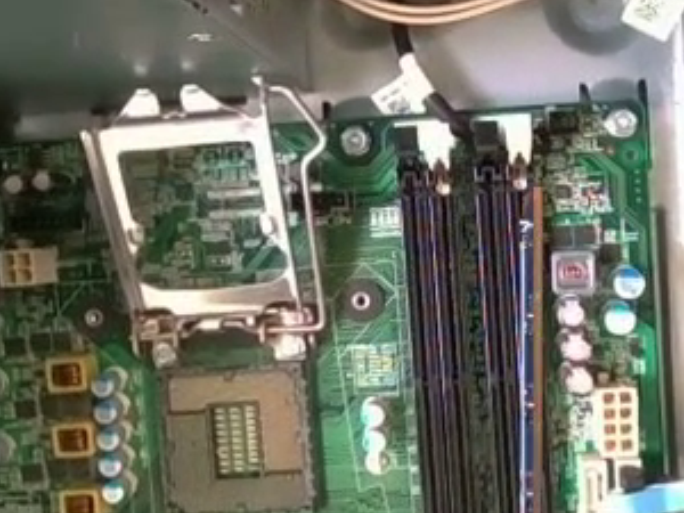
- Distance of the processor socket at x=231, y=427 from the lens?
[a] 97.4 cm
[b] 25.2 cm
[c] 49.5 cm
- [b]
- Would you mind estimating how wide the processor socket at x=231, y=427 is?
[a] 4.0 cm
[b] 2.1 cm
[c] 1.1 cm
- [a]
